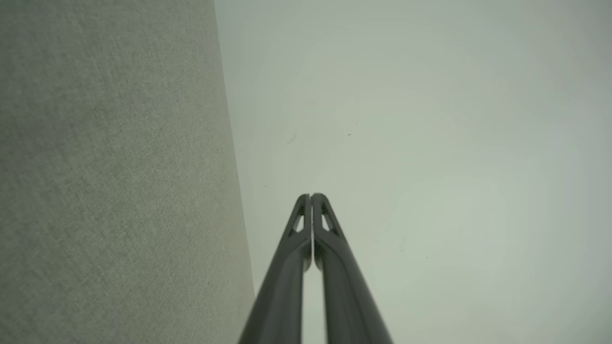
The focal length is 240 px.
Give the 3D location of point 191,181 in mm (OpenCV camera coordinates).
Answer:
(-108, 18, 223)

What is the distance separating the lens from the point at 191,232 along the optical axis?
226 mm

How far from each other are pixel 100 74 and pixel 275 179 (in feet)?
1.738

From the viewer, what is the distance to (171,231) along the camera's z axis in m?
0.196

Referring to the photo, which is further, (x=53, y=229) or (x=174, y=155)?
(x=174, y=155)

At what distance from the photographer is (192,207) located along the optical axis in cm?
22.6

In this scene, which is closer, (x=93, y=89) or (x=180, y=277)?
(x=93, y=89)

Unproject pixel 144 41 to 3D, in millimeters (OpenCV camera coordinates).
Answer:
(-110, -83, 159)

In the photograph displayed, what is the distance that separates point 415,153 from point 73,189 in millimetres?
580

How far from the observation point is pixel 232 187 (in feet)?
1.157

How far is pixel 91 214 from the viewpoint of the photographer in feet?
0.409

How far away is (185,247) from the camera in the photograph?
217 millimetres

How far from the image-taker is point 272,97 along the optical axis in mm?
579

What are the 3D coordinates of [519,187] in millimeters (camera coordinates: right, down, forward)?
(515, 60, 540)

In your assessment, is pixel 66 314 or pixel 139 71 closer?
pixel 66 314

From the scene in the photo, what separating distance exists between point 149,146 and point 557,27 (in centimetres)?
67.0

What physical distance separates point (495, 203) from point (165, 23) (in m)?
0.730

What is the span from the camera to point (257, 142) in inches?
25.10

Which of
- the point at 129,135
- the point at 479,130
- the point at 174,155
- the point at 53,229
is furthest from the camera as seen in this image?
the point at 479,130

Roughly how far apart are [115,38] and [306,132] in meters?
0.467

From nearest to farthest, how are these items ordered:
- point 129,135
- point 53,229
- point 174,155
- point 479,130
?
point 53,229 → point 129,135 → point 174,155 → point 479,130

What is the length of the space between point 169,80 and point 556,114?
2.253 ft

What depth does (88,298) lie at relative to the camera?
0.404 feet
